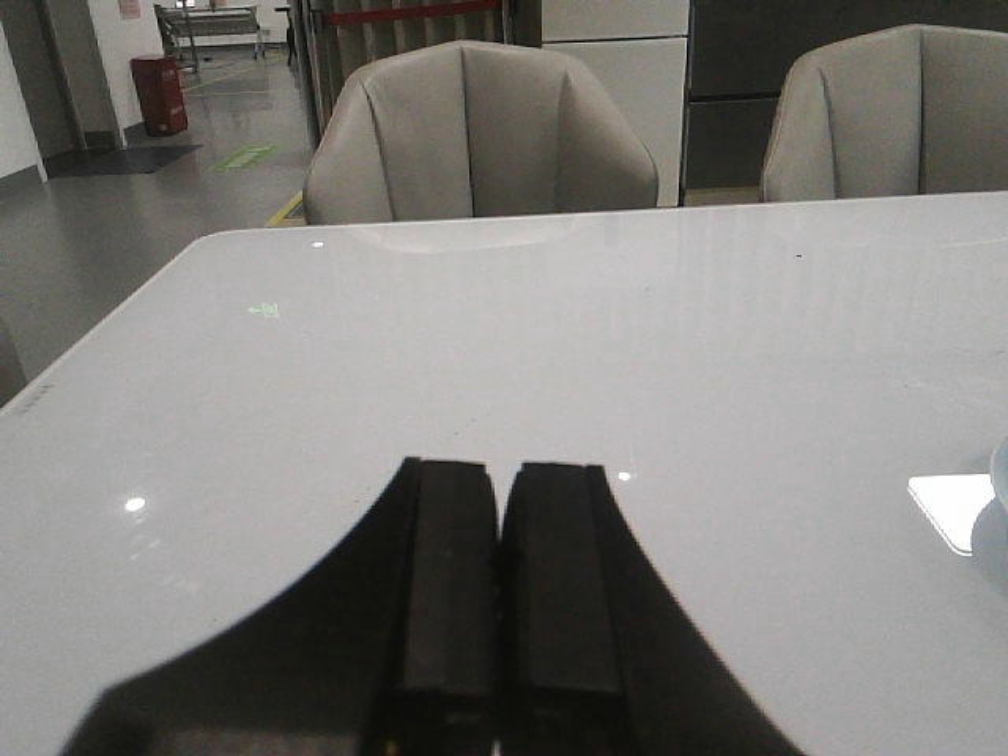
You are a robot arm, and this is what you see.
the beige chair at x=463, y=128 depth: 113.0 centimetres
